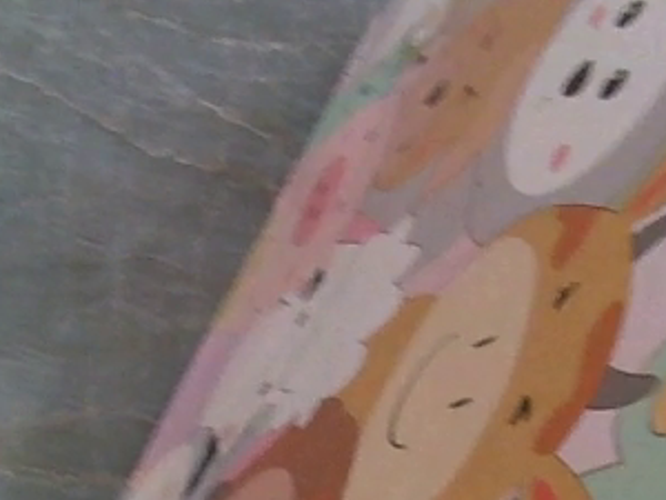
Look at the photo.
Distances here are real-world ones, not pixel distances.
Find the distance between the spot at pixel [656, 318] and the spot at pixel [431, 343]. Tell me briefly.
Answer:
Roughly 1.7 in.
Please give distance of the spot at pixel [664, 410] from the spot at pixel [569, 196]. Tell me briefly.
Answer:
About 1.7 in.
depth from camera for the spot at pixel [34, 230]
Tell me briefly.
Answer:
Close to 9.0 in.
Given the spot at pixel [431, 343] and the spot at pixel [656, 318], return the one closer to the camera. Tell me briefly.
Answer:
The spot at pixel [656, 318] is in front.
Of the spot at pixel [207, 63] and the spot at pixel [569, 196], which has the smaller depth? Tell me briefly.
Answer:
It's the spot at pixel [569, 196].
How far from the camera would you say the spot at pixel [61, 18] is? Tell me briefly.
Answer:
The camera is 10.0 in from the spot at pixel [61, 18].
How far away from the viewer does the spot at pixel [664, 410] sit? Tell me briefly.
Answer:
About 3.3 in.
